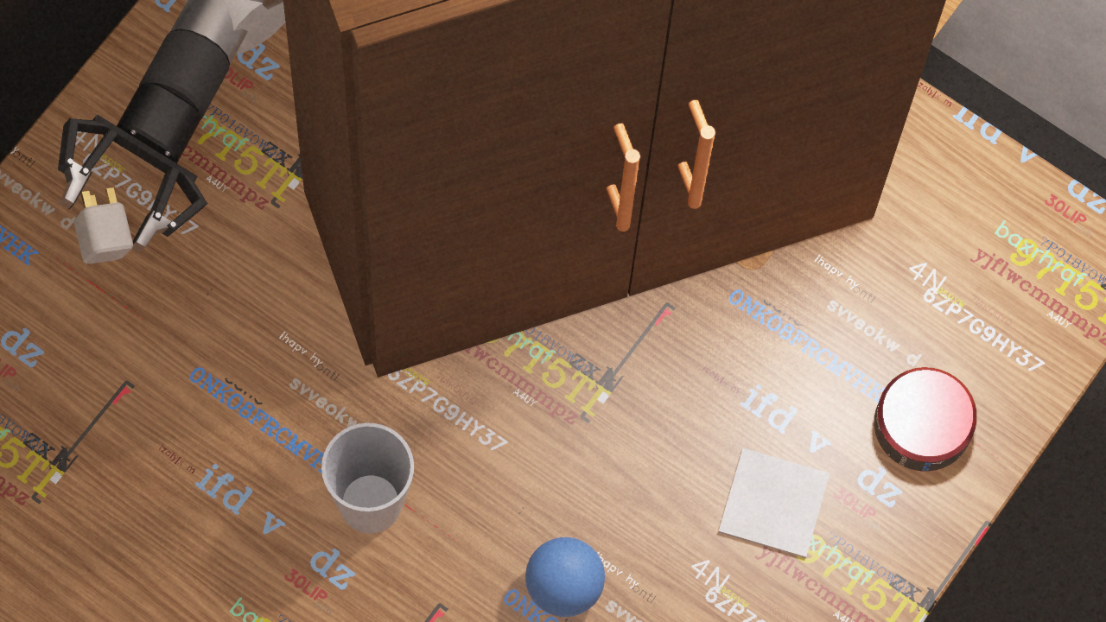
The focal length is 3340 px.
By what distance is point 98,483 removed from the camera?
9.303 ft

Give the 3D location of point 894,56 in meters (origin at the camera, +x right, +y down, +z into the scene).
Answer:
(0.264, -0.197, 2.580)

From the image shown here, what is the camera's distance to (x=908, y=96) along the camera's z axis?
8.773 feet

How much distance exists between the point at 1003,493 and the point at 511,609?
1.421 ft

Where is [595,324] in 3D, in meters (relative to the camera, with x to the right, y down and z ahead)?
(0.037, 0.012, 2.897)

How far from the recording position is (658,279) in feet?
9.469

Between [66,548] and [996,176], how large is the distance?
34.42 inches

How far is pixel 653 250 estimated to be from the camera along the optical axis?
2.809 metres

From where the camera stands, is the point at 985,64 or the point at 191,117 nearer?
the point at 191,117

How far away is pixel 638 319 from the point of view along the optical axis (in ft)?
9.512

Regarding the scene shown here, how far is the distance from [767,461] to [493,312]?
10.59 inches

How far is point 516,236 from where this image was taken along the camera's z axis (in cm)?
266.1

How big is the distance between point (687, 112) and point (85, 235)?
55.9 cm

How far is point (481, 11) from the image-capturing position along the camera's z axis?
2.232 meters

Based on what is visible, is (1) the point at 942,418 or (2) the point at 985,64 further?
(2) the point at 985,64

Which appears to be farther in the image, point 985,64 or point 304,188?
point 985,64

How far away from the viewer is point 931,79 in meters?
3.712
